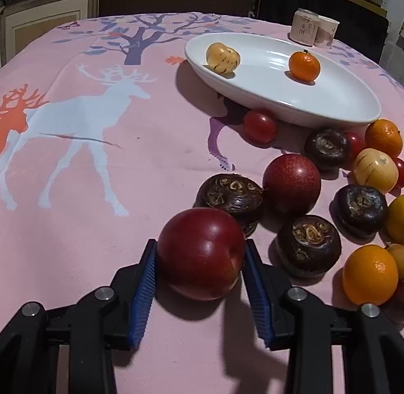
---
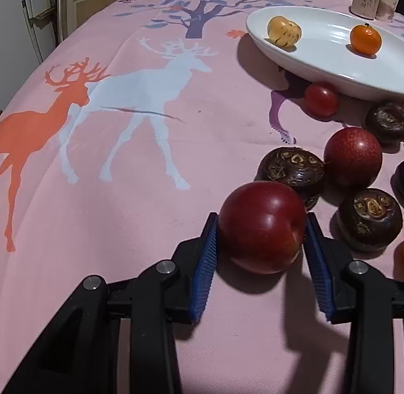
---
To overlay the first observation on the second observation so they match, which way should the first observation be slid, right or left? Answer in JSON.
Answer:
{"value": "right"}
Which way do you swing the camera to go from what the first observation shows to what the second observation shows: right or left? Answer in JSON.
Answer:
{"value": "left"}
